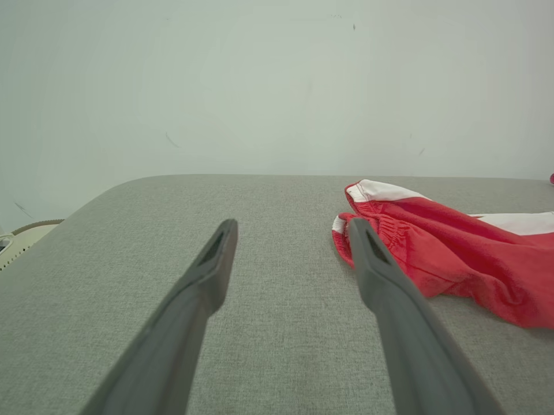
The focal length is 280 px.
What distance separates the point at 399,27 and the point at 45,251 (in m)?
0.627

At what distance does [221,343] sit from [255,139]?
451 millimetres

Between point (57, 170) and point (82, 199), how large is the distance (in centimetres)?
8.2

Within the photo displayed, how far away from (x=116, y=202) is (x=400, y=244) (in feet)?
1.225

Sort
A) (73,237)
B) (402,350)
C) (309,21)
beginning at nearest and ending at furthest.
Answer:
1. (402,350)
2. (73,237)
3. (309,21)

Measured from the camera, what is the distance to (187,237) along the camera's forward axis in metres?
0.307

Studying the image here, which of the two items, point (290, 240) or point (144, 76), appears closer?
point (290, 240)

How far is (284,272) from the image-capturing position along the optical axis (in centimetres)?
25.5

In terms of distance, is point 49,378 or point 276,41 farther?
point 276,41

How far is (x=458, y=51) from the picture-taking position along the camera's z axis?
0.491 meters

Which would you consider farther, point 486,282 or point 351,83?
point 351,83

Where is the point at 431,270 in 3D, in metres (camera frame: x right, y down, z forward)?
(0.115, 0.047, 0.207)

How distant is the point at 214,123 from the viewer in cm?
57.5

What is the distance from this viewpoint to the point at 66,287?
0.259 meters

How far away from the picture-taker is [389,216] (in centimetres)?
27.2

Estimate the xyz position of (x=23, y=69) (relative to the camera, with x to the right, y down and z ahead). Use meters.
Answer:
(-0.509, -0.277, 0.546)

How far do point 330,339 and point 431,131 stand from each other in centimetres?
52.2

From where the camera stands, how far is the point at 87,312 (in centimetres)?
23.3

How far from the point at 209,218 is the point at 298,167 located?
31.6 cm

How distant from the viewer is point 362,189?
0.959 feet

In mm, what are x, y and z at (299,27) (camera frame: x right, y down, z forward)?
(39, -323, 489)

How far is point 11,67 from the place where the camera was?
545mm

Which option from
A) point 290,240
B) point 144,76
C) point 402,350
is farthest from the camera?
point 144,76
